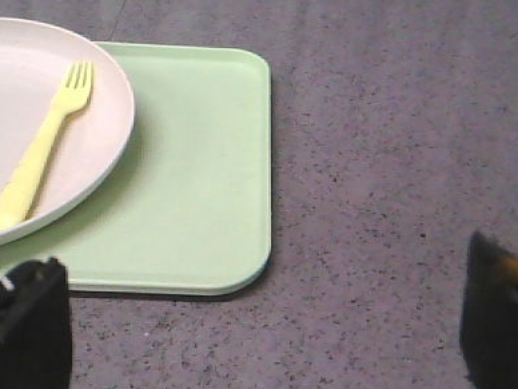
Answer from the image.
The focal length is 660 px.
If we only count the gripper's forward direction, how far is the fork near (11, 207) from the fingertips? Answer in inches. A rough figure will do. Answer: ~10 in
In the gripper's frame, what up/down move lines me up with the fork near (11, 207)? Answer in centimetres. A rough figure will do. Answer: down: 12 cm
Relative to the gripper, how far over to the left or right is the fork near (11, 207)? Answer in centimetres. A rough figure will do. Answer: left: 15 cm
